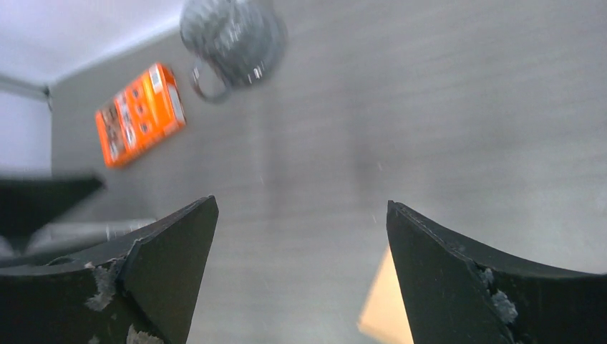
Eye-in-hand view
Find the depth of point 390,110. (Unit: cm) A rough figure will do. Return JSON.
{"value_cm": 34}
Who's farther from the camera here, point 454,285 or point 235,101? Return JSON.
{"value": "point 235,101"}
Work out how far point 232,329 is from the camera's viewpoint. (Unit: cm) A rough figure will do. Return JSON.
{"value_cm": 41}
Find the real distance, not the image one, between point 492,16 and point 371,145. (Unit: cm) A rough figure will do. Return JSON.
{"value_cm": 17}
